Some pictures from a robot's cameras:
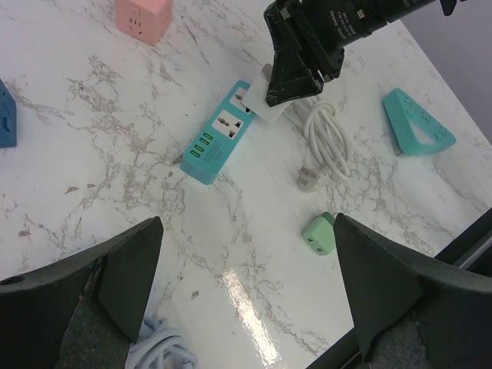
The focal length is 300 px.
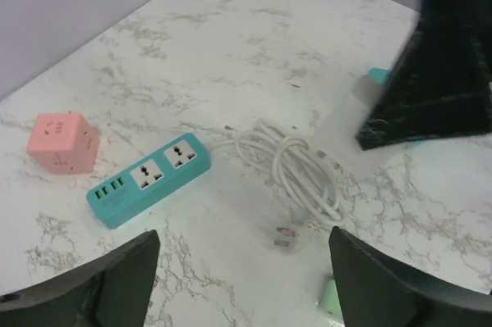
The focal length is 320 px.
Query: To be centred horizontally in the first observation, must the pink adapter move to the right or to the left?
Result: right
